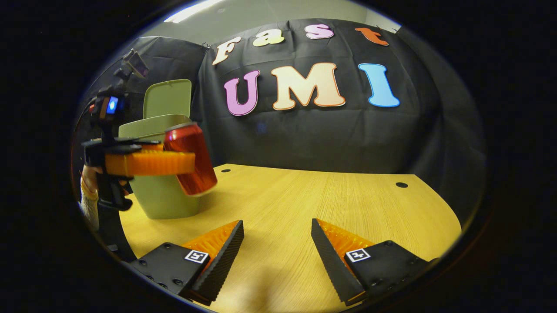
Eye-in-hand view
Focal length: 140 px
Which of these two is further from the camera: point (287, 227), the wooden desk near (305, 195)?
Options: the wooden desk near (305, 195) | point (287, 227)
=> the wooden desk near (305, 195)
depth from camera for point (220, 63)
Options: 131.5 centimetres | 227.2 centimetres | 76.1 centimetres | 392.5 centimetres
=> 76.1 centimetres
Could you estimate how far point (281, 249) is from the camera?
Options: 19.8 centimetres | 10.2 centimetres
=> 19.8 centimetres
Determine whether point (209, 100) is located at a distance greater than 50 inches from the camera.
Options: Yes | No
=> No
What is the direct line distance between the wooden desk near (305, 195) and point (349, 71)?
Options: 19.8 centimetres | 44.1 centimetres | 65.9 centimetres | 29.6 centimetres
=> 65.9 centimetres
